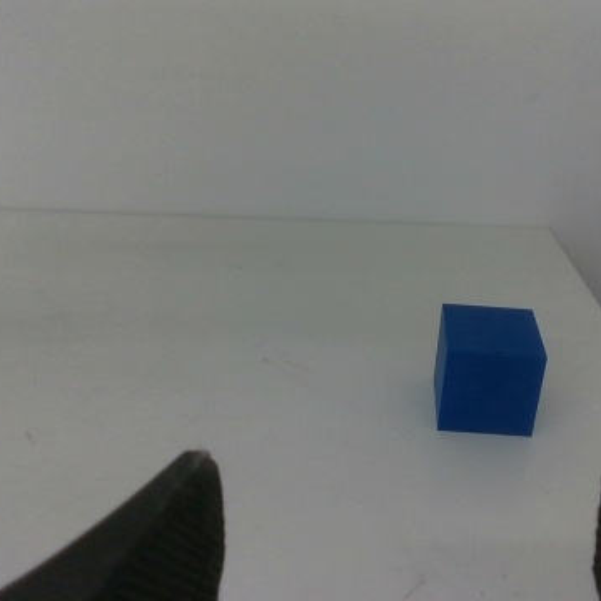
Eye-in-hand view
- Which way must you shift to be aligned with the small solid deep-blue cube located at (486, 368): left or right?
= right
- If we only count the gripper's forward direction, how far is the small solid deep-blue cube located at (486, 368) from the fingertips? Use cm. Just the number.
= 23.7
